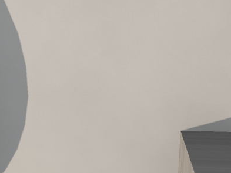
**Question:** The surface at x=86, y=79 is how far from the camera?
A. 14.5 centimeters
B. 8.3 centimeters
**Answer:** A.

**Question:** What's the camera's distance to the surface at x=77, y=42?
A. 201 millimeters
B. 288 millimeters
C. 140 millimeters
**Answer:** C.

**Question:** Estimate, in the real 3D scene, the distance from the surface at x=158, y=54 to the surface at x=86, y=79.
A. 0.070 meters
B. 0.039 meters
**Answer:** B.

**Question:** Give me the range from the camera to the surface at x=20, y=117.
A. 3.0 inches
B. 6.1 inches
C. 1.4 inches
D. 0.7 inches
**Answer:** B.

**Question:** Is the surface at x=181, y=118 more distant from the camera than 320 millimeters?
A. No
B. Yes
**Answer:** A.

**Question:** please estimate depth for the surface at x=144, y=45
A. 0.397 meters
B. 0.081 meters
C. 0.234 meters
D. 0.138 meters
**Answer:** D.

